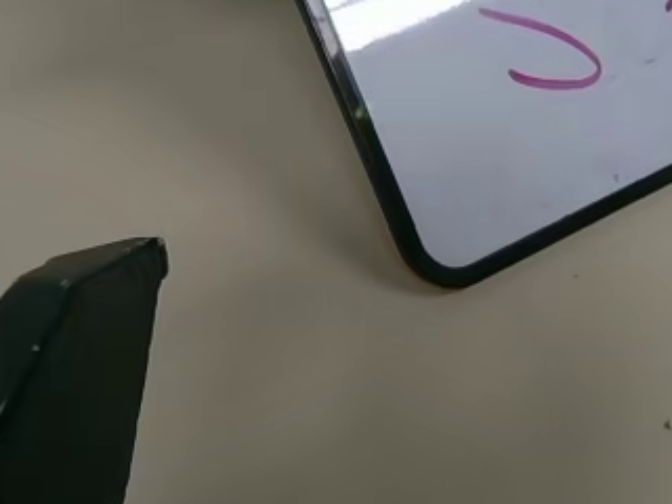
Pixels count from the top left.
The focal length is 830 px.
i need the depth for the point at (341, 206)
7.5 inches

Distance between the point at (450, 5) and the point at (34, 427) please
5.4 inches

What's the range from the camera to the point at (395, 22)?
6.9 inches

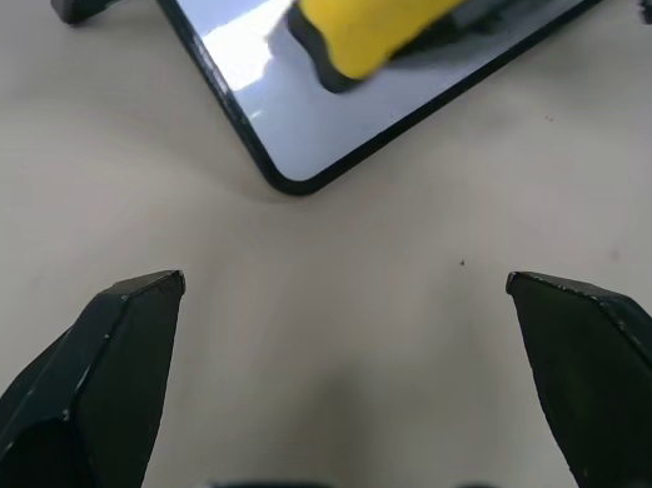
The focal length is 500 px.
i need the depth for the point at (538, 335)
3.7 inches

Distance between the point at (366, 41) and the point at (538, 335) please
3.8 inches

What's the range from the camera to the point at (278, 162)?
5.9 inches

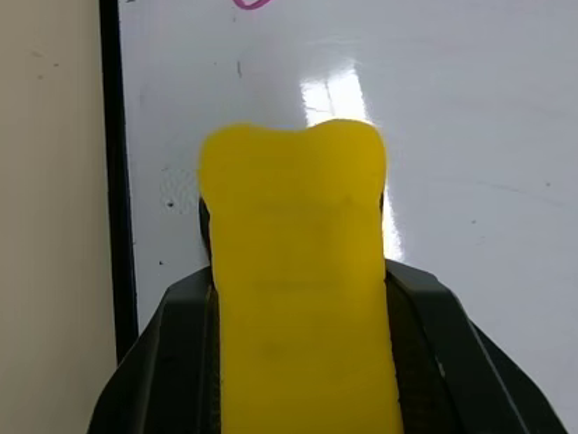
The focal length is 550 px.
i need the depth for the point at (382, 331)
3.2 inches

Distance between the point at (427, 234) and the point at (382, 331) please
1.5 inches

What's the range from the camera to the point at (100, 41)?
5.2 inches

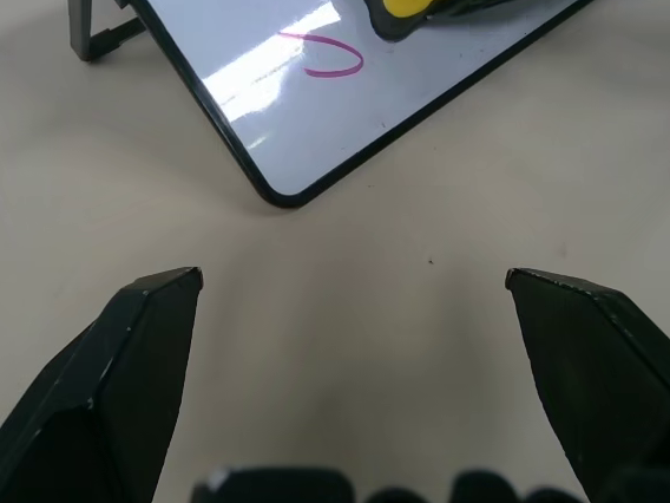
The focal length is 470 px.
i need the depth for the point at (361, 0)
6.3 inches

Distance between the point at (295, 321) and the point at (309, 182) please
1.9 inches

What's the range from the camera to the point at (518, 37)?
7.3 inches

